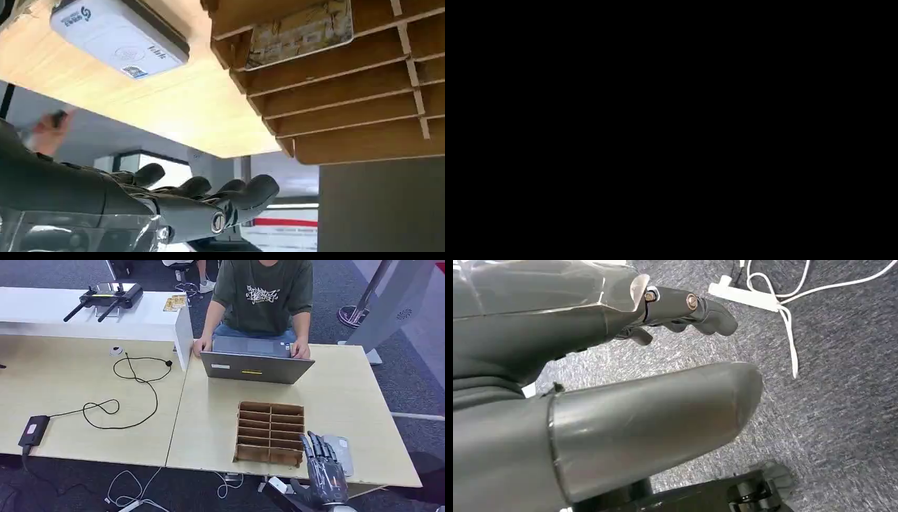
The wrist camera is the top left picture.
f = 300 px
[request] is the camera less than 90 mm away from the patterned card seen at (301, 32)
True or false?
[reply] false
[request] Please compare the surface at (124, 15) and the surface at (174, 79) and say which is nearer to the camera.
[reply] the surface at (124, 15)
[request] What is the distance between the camera and the grey-white sensor seen at (118, 32)?
[reply] approximately 271 mm
[request] Tell me the distance from the viewpoint to the surface at (444, 200).
[reply] approximately 317 mm
[request] How far back from the lens is the surface at (274, 10)?
[reply] approximately 175 mm
[request] depth from camera for the surface at (334, 177)
[reply] approximately 370 mm
[request] Please report the distance between the lens and the surface at (429, 211).
[reply] approximately 318 mm
[request] Along the viewing direction, how far away is the surface at (386, 222)?
[reply] approximately 329 mm
